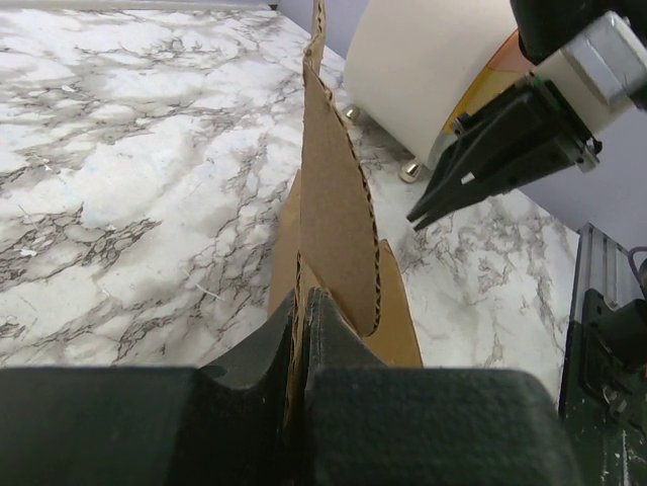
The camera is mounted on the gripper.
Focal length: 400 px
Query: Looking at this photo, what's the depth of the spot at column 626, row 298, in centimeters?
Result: About 58.8 cm from the camera.
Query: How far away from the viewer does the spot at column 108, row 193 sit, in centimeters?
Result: That's 32.2 cm.
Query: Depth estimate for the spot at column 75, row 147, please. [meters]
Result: It's about 0.339 m away.
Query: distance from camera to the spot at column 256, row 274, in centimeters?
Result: Somewhere near 33.2 cm.
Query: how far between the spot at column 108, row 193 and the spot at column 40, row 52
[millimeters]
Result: About 210 mm apart.
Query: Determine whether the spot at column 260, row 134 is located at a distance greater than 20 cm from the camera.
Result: Yes
